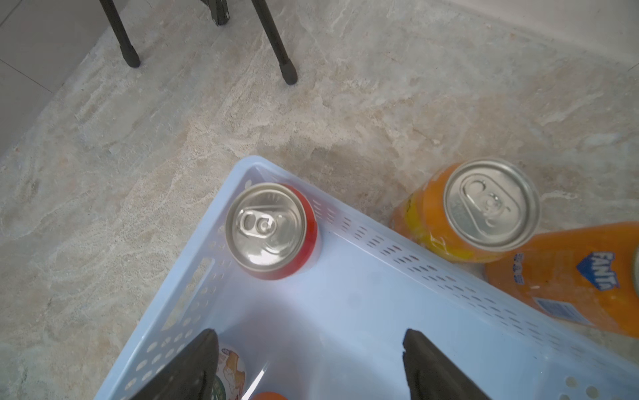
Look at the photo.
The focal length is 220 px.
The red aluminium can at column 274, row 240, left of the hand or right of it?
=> left
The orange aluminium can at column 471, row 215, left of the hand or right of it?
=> right
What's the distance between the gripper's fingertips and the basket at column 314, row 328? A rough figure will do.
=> around 16 centimeters
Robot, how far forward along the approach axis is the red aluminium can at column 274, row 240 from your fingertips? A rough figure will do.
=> around 6 centimeters
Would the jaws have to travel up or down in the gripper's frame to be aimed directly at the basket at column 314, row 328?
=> down
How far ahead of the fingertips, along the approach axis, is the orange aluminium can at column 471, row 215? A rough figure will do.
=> around 6 centimeters
